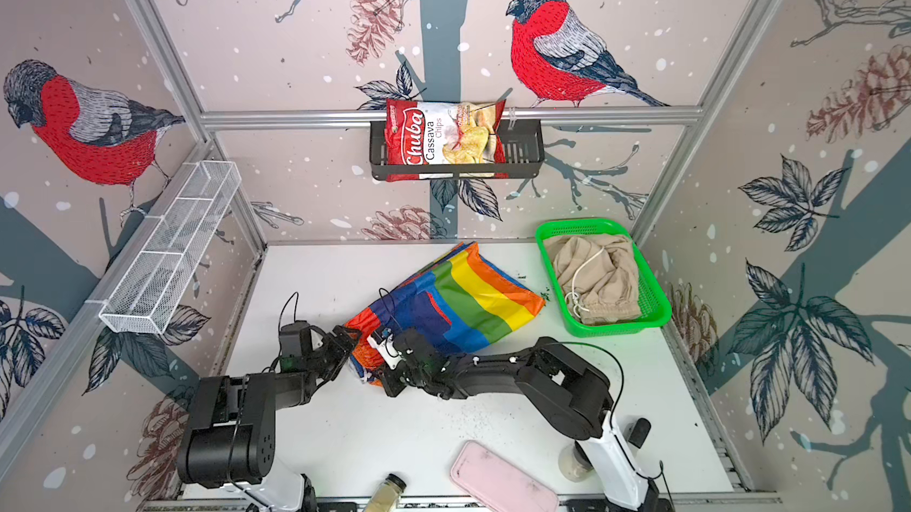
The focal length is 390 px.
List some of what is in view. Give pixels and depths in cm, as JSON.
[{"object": "white wire mesh shelf", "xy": [143, 300], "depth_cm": 71.4}]
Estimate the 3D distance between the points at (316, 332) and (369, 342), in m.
0.13
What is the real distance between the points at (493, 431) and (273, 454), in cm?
50.7
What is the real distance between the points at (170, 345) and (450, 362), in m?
0.62
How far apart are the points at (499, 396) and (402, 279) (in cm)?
43.4
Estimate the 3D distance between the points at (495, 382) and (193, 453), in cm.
42.2
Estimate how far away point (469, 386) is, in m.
0.69
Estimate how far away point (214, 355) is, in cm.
103.8
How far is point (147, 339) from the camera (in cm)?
79.4
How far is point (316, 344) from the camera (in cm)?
87.8
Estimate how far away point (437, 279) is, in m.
1.09
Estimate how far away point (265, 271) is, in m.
1.20
